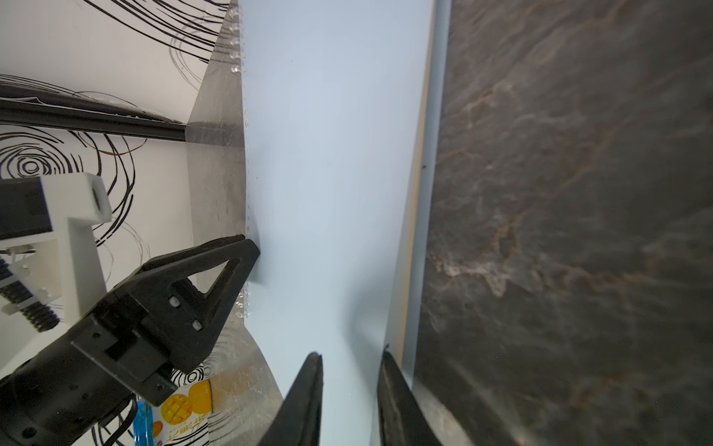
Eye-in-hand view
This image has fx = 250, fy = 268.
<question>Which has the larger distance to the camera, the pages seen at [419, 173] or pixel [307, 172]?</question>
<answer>I think pixel [307, 172].</answer>
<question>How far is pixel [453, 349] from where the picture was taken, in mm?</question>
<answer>It's roughly 81 mm from the lens.</answer>
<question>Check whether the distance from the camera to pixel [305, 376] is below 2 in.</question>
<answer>no</answer>
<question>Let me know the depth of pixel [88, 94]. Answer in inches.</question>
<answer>18.7 in from the camera.</answer>
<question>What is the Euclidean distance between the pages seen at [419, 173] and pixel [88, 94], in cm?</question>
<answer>Approximately 68.7 cm.</answer>
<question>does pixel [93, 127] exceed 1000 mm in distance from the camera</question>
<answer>no</answer>
